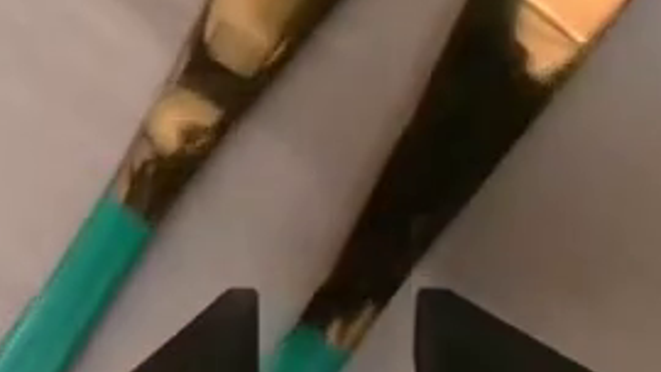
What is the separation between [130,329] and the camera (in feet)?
0.406

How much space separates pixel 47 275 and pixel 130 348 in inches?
0.69

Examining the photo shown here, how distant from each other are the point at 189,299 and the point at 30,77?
0.041 metres

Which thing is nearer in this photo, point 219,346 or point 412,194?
point 219,346

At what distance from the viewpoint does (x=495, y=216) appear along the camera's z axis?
114 millimetres

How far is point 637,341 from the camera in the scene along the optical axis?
0.115 m

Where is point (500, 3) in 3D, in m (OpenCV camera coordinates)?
(0.022, -0.024, 0.107)

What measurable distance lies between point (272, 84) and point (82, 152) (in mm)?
31

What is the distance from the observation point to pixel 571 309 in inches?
4.54

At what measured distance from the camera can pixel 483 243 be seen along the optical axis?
11.5cm

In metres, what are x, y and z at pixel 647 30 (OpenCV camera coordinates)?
(0.041, -0.020, 0.106)

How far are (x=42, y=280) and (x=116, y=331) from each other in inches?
0.56

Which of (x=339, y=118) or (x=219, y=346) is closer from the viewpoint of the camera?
(x=219, y=346)

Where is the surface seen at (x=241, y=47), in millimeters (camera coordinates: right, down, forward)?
(-13, -19, 112)

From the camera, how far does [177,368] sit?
76mm

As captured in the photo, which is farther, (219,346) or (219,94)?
(219,94)

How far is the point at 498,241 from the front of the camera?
114 mm

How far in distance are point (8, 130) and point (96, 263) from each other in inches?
0.96

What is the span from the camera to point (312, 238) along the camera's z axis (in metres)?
0.117

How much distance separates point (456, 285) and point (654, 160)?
3.1 centimetres

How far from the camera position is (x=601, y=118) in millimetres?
110
